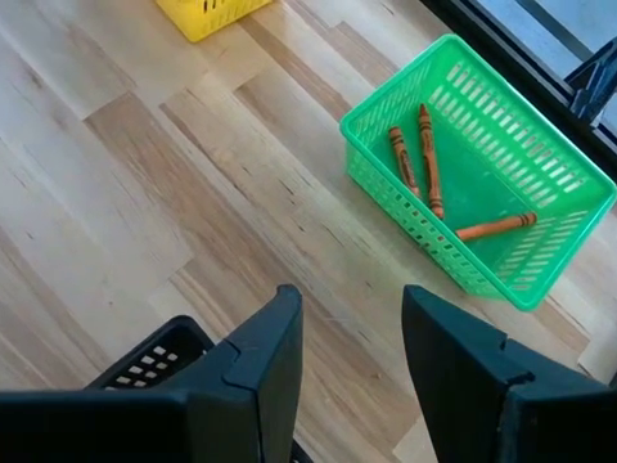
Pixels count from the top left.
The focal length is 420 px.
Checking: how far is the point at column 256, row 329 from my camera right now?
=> Looks like 7.8cm.
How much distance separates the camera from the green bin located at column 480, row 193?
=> Roughly 30.5cm.
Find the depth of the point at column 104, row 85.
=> The depth is 28.6cm.
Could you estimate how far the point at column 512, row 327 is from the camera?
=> That's 28.2cm.
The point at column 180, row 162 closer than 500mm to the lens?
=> yes
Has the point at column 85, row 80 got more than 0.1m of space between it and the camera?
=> yes
